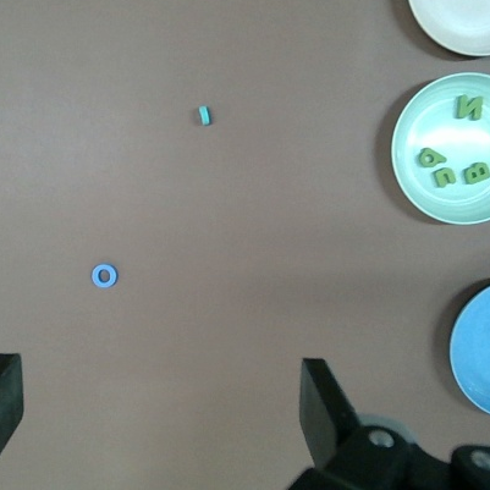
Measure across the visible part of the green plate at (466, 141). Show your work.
Real size ≈ 19.7 cm
Opposite edges: (467, 73), (467, 224)
Size in the image = 224 − 73 = 151 px
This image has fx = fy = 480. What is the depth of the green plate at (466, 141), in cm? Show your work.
Distance from the camera = focal length × real size / size in the image = 480 × 19.7 / 151 = 62.6 cm
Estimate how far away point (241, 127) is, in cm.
64.0
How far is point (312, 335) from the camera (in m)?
0.66
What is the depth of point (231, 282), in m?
0.65
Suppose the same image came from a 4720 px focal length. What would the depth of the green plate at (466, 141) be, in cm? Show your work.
Distance from the camera = focal length × real size / size in the image = 4720 × 19.7 / 151 = 615.8 cm
